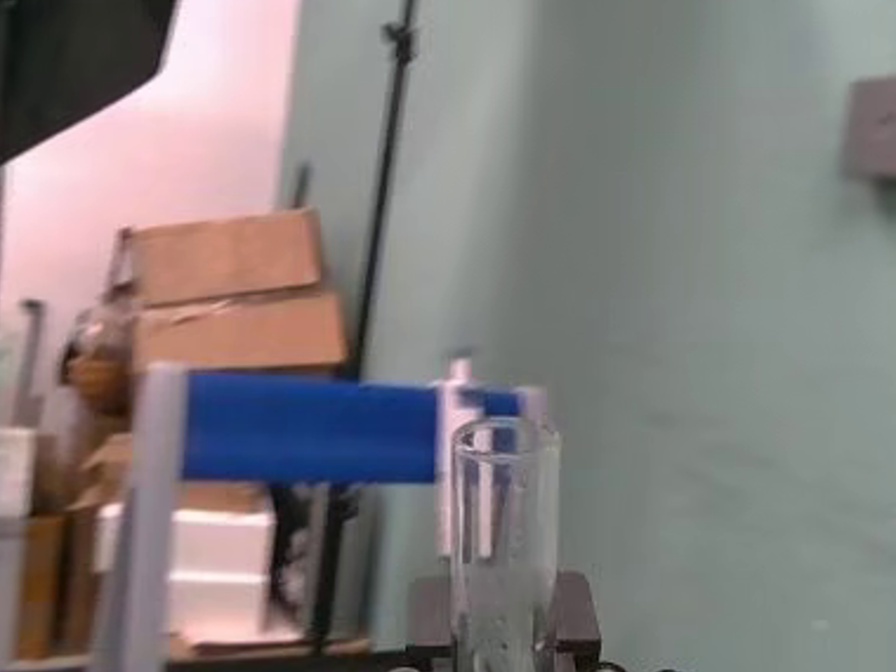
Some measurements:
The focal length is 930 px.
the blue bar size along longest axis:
17.6 cm
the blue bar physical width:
6.8 cm
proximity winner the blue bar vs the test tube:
the test tube
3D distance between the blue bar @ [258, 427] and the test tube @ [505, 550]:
48.8 cm
